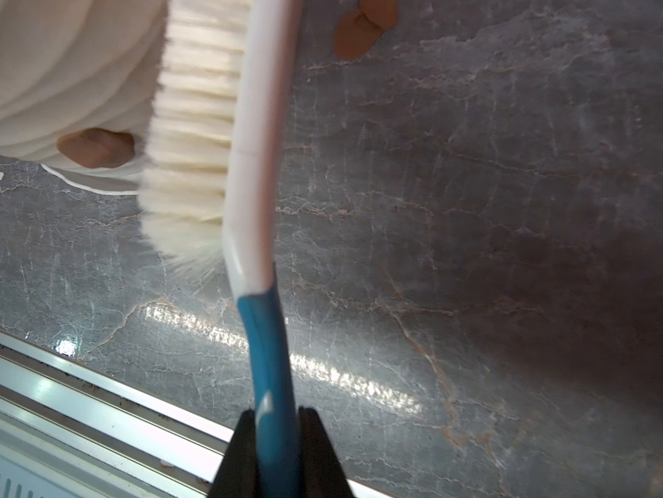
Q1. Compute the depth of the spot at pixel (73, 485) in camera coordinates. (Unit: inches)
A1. 8.2

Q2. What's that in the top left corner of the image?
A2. It's a pale, off-white object with curved ridges, partly out of frame.

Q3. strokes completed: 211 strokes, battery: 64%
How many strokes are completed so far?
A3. 211 strokes have been completed.

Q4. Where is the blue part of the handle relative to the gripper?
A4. Between the gripper's jaws

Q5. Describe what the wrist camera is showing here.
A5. A gripper holds a brush with a blue and white handle over a grey marbled surface, with a ridged white object, some small brown pieces and a metal rail around it.

